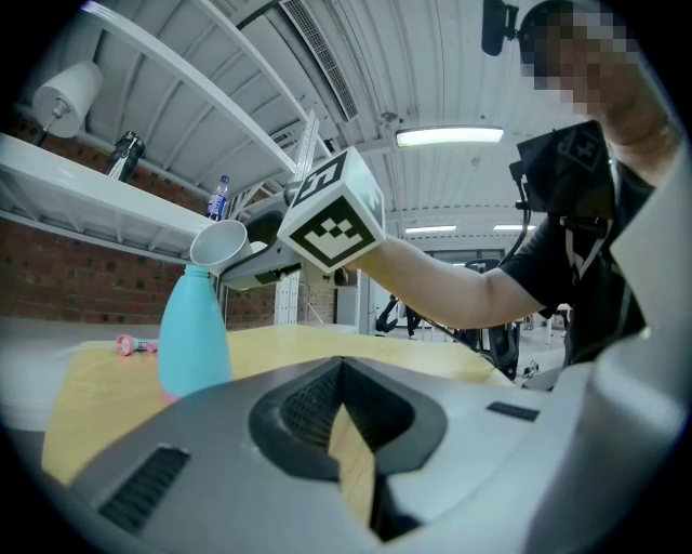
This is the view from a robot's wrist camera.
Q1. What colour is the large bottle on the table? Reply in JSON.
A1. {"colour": "turquoise"}

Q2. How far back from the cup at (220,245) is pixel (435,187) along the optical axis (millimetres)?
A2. 2396

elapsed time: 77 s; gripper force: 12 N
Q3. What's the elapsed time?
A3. 77 seconds

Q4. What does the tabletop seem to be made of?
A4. The tabletop seems to be made of wood.

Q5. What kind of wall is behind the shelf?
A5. A brick wall

